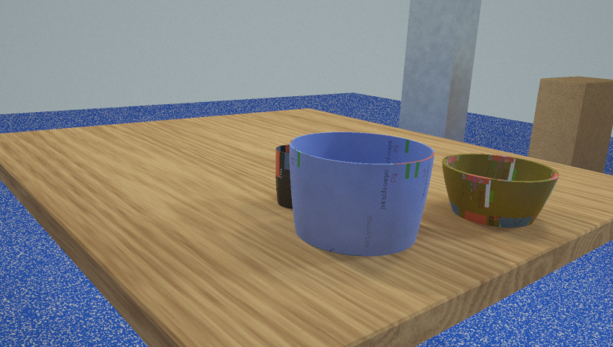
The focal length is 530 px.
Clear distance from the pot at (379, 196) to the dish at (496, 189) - 5 cm
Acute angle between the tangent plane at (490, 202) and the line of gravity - 18°
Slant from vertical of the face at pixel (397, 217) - 7°
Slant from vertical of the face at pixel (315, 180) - 4°
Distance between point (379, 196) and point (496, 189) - 15 cm
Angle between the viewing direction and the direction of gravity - 74°
